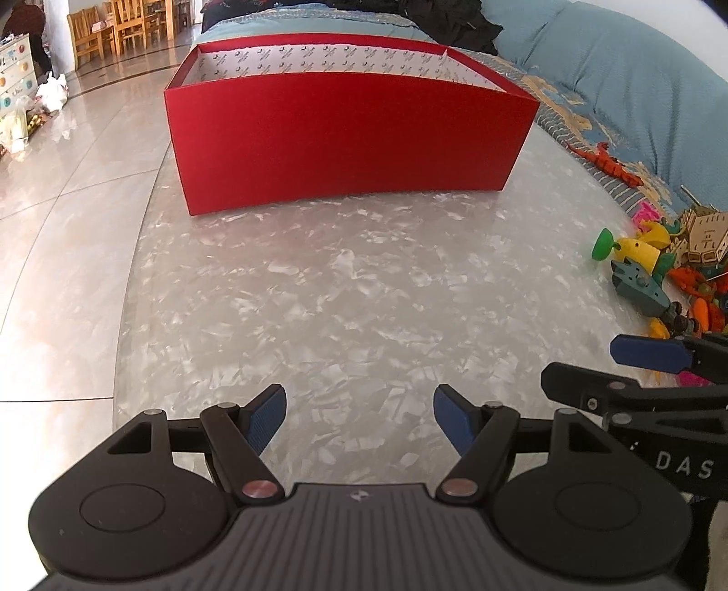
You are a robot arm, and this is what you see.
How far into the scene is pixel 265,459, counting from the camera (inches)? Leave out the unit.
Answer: 6.1
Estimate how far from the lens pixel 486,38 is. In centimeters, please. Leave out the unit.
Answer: 104.3
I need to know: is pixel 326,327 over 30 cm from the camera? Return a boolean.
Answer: False
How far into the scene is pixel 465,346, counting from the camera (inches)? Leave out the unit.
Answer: 8.3
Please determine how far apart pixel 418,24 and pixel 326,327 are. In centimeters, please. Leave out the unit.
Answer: 150.4
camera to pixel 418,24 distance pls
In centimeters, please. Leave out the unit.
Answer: 104.4
